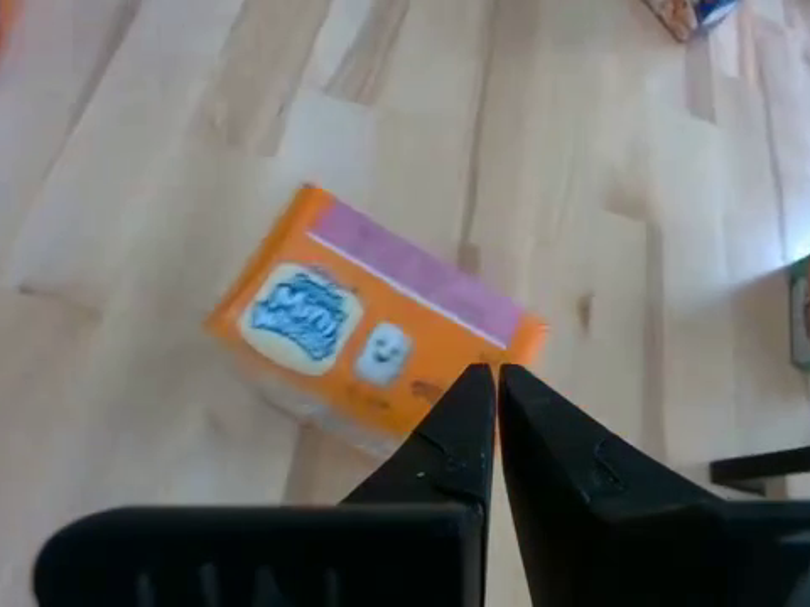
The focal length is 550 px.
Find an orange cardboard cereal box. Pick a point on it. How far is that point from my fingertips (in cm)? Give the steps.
Where the fingertips would meet: at (504, 395), depth ~ 10.9 cm
Orange cardboard cereal box: at (350, 314), depth ~ 12.5 cm
Ahead = object depth - fingertip depth = 12.5 - 10.9 = 1.6 cm
Right of the fingertips ~ -3.3 cm
Down from the fingertips ~ -1.6 cm
Straight-line distance = sqrt(ahead**2 + right**2 + down**2) = sqrt(1.6**2 + (-3.3)**2 + (-1.6)**2) = 4.0 cm
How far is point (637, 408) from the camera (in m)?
0.278
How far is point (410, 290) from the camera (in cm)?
13.0
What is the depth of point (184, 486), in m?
0.210
